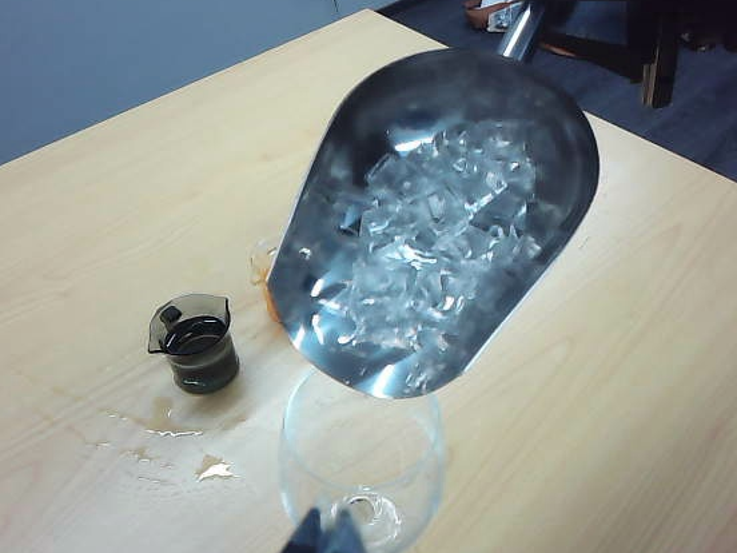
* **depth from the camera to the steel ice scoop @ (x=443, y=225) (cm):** 26.7
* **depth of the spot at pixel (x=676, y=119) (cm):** 214.6
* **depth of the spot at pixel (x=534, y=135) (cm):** 27.8
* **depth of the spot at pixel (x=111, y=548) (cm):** 40.9
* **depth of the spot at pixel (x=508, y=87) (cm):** 28.3
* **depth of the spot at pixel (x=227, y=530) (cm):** 41.5
